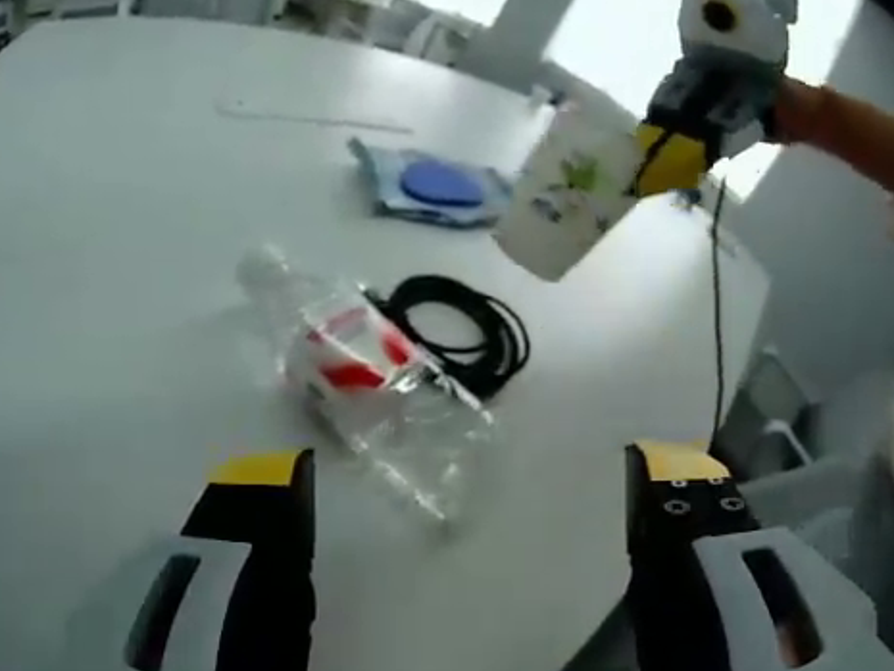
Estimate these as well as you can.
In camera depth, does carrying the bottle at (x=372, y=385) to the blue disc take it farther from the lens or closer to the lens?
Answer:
farther
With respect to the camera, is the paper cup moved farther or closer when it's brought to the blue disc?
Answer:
farther
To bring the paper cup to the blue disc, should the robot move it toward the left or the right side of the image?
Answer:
left
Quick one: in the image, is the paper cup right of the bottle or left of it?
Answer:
right
